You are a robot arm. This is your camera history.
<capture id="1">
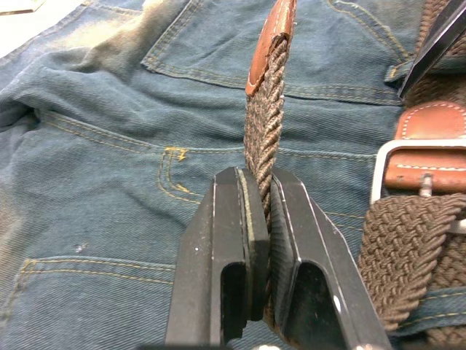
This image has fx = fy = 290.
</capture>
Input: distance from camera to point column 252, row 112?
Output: Depth: 99 millimetres.
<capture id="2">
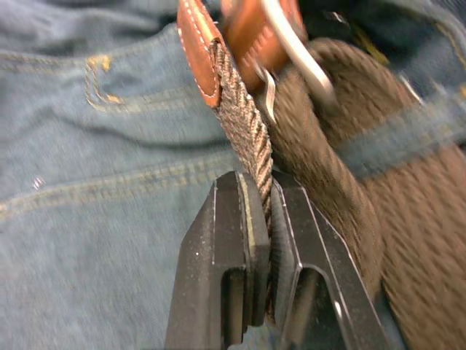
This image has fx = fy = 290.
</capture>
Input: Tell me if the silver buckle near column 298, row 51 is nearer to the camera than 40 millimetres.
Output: No.
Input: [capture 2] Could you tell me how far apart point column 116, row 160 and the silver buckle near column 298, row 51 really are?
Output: Around 113 millimetres, point to point.
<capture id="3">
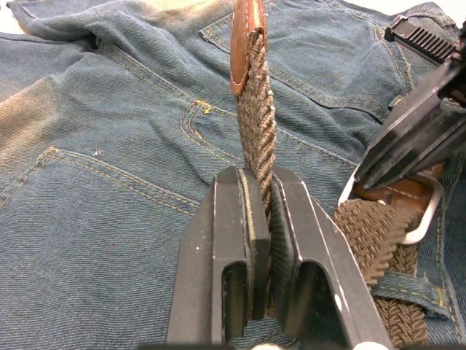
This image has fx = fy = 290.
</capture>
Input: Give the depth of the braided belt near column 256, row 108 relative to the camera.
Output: Its depth is about 86 millimetres.
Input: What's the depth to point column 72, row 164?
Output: I'd estimate 198 millimetres.
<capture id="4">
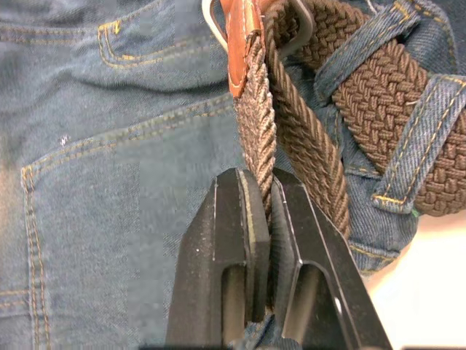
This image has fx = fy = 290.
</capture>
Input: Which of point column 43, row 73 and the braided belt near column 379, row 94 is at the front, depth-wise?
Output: The closer one is the braided belt near column 379, row 94.
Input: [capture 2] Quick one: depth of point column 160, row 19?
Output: Roughly 165 millimetres from the viewpoint.
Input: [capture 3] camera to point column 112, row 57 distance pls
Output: Around 260 millimetres.
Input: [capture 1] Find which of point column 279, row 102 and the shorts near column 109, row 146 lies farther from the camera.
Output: The shorts near column 109, row 146.
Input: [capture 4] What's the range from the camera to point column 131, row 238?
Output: Maybe 166 millimetres.
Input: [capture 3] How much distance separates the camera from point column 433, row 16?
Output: The depth is 269 millimetres.
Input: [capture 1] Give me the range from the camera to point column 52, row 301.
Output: Its depth is about 159 millimetres.
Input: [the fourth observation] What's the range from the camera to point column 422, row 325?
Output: Roughly 126 millimetres from the viewpoint.
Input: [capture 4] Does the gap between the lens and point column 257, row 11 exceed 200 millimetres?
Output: No.
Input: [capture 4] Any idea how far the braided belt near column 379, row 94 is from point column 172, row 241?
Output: I'd say 122 millimetres.
